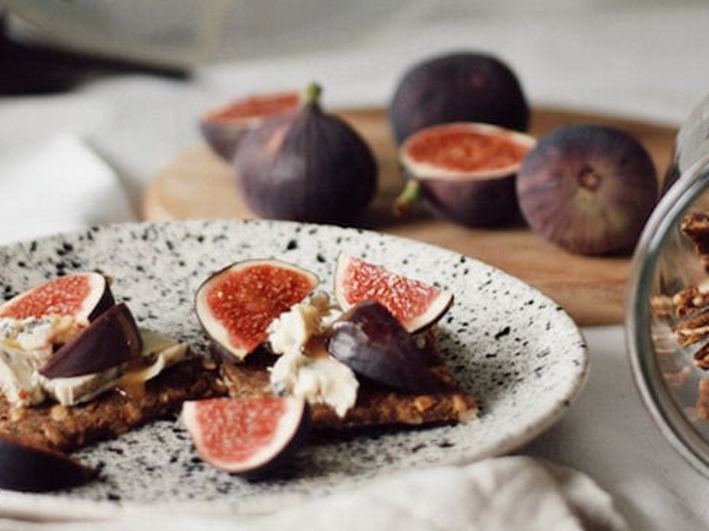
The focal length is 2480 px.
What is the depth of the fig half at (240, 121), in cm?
98.7
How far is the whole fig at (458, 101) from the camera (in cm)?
96.0
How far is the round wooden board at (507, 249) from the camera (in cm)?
91.5
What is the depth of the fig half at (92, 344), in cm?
74.8
